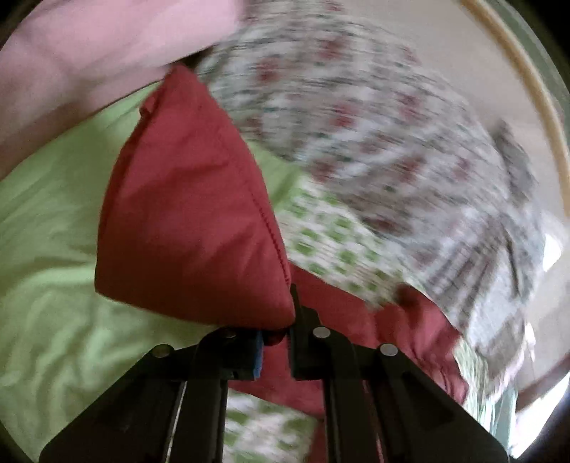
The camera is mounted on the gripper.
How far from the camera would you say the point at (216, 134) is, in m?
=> Around 0.10 m.
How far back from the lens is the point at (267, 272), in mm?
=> Approximately 88 mm.
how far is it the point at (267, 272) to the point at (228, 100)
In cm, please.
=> Best guess: 34 cm.
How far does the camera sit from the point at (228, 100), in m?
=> 0.32 m from the camera.
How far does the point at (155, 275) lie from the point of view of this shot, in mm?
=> The depth is 70 mm.
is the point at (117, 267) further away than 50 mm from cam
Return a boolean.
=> true
